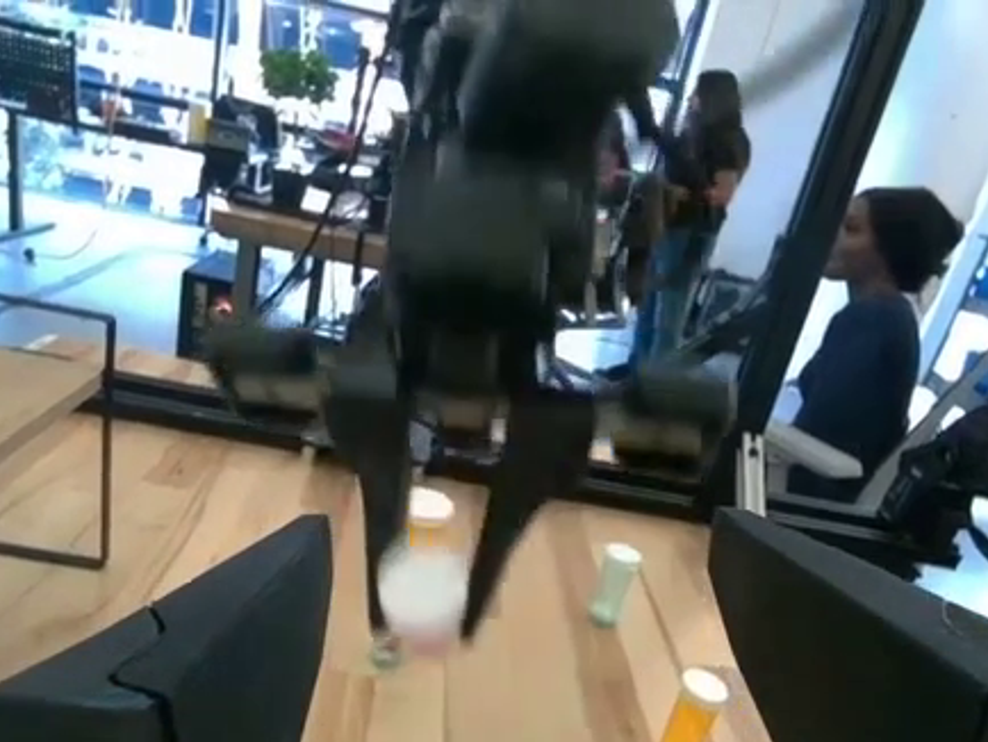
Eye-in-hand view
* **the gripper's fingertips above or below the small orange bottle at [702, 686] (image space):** Above.
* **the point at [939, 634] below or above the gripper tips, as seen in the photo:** Below.
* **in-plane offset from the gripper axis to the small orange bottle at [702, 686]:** Right: 13 centimeters, down: 24 centimeters.
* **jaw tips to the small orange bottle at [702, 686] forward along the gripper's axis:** 25 centimeters.
